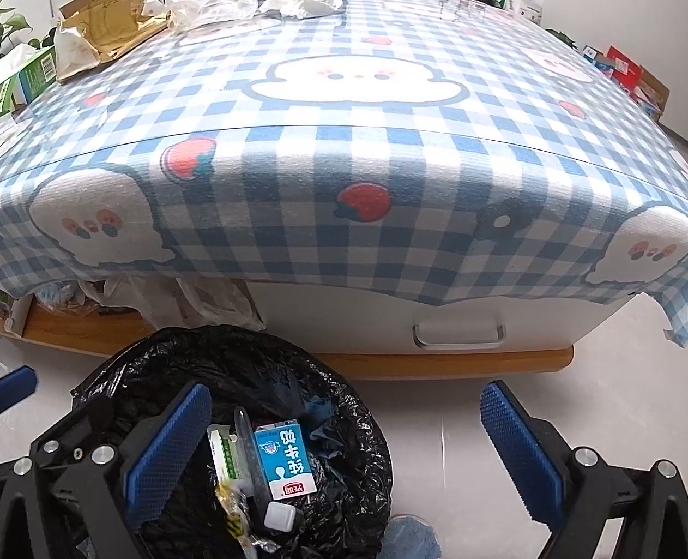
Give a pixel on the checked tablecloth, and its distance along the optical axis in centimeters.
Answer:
[395, 182], 13.2 centimeters

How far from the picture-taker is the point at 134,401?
0.276 m

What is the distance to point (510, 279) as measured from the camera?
0.183 m

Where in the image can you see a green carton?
[22,82]

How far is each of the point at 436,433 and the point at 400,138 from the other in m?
0.495

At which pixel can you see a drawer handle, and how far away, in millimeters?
[458, 334], 329 millimeters

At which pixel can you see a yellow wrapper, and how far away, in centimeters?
(231, 515), 33.8 centimeters

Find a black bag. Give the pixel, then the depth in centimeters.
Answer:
(356, 460), 24.9 centimeters

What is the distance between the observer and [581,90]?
0.219 m

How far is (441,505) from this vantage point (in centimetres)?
42.8

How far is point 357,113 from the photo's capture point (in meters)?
0.144

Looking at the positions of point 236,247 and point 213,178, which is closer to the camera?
point 213,178

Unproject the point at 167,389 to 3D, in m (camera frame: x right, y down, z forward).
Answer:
(-0.190, 0.116, 0.310)

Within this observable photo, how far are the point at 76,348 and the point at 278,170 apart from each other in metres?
0.477

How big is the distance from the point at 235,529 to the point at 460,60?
1.793 ft

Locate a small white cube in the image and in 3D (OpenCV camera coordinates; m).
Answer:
(281, 516), at (-0.082, 0.305, 0.350)

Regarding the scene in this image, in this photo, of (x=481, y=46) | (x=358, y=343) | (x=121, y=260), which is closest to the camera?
(x=121, y=260)

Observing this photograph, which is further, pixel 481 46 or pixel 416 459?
pixel 416 459

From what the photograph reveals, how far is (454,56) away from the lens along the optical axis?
0.208m

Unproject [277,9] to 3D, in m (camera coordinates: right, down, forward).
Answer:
(-0.070, -0.278, 0.258)

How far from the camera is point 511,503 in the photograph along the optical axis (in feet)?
1.380

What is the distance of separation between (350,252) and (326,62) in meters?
0.127

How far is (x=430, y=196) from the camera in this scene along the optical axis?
0.442 feet
